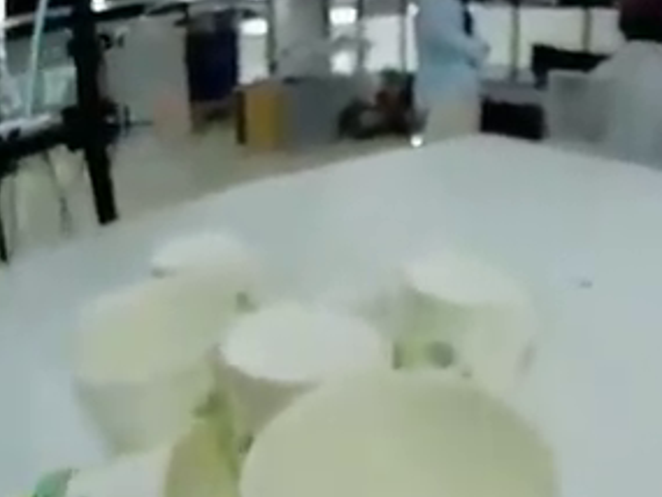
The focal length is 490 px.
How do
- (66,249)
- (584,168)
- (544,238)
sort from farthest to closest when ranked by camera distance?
(584,168) → (66,249) → (544,238)

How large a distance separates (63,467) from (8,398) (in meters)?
0.094

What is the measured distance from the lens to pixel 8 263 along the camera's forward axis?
504 mm

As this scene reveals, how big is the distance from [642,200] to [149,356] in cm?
64.0

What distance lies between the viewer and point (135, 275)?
431 mm

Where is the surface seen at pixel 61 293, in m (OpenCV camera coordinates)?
(-0.251, 0.035, 0.406)

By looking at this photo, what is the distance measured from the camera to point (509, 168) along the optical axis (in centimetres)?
74.1

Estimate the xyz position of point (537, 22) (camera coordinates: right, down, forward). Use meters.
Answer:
(2.295, -2.712, 4.952)

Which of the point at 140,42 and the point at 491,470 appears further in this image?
the point at 140,42

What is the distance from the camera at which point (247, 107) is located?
5.365 m

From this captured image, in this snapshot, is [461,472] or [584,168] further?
[584,168]

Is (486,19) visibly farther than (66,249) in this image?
Yes

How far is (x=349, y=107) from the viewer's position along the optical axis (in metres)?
5.602

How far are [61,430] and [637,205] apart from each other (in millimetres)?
657

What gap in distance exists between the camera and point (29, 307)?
0.385 metres

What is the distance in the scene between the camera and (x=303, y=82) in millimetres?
5262

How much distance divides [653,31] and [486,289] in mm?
2835

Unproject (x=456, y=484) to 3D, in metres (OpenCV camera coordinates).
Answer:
(0.026, 0.051, 0.096)

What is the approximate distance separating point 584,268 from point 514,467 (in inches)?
13.38

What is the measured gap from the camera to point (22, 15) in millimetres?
4731

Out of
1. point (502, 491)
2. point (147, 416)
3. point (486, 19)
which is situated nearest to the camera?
point (502, 491)

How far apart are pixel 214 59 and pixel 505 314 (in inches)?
239.67

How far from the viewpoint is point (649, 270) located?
366 millimetres
